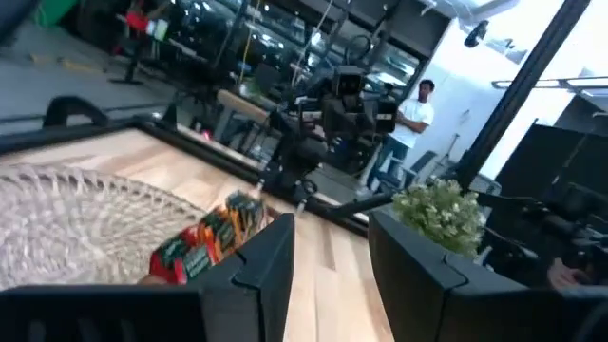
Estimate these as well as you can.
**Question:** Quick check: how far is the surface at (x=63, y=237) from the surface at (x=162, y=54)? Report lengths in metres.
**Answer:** 4.39 meters.

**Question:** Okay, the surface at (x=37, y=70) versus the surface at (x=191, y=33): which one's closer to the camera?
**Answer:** The surface at (x=37, y=70).

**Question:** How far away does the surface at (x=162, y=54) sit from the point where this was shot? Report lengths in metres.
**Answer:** 4.04 meters.

